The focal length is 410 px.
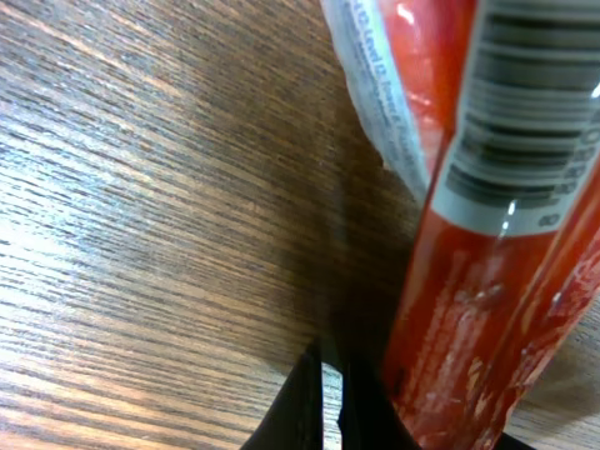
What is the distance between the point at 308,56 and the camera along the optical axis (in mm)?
67

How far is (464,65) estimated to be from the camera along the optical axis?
65mm

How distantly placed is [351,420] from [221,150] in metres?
0.05

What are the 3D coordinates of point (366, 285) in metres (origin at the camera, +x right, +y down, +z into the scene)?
(0.015, 0.013, 0.089)

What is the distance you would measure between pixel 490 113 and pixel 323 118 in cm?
2.9

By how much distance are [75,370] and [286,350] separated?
0.05 meters

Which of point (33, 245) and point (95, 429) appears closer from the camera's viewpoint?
point (33, 245)

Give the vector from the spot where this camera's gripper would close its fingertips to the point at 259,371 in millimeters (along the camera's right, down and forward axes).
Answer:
(-17, 1, 3)

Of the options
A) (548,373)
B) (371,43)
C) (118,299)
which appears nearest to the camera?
(371,43)

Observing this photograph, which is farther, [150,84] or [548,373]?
[548,373]

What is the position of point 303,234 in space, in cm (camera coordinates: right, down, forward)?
(0.1, 0.2, 8.2)

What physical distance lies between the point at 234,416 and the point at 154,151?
69 mm

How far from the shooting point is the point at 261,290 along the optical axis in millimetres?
87

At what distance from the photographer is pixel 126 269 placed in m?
0.08

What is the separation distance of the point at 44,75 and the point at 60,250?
31 millimetres

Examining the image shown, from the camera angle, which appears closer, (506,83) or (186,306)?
(506,83)

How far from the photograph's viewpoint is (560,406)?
11.7 cm

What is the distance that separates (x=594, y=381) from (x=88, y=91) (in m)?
0.15

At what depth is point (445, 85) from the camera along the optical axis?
6.6 centimetres

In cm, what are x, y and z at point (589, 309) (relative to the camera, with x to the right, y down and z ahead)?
(7.6, 2.2, 10.0)

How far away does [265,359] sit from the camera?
96 millimetres

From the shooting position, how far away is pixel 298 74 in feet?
0.23

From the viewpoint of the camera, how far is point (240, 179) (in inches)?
2.99

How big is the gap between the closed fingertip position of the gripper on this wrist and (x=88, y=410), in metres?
0.06

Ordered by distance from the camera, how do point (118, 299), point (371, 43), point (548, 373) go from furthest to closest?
1. point (548, 373)
2. point (118, 299)
3. point (371, 43)

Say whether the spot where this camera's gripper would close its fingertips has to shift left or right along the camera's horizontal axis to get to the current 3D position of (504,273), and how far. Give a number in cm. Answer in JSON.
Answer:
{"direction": "right", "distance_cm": 3.1}
